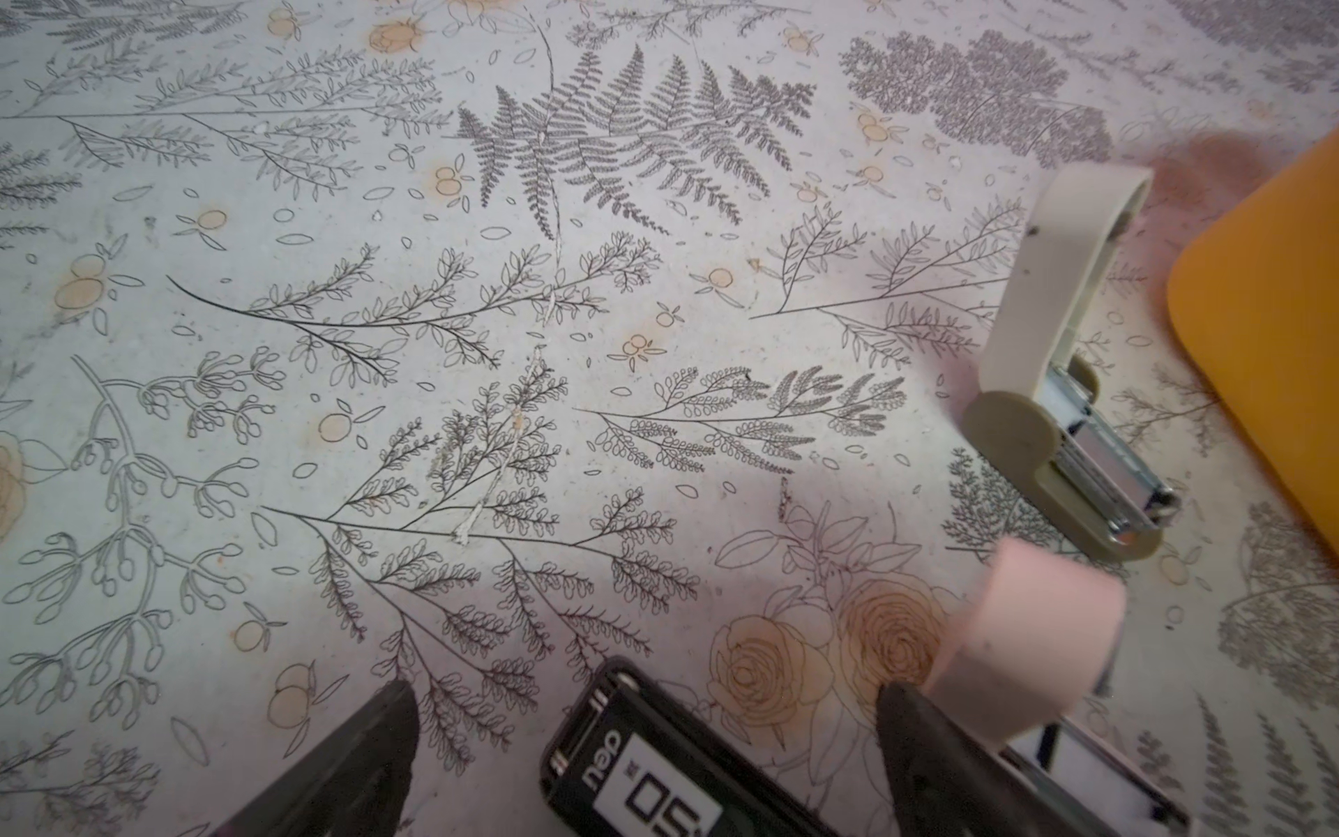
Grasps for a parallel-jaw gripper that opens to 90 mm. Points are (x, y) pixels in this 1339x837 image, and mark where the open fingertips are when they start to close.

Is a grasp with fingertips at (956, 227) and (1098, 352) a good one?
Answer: Yes

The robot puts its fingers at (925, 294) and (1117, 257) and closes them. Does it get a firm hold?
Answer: Yes

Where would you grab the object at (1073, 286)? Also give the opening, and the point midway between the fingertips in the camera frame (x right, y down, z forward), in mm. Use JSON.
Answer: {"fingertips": [[1005, 511], [1094, 340]], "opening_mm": 74, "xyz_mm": [125, -6, 145]}

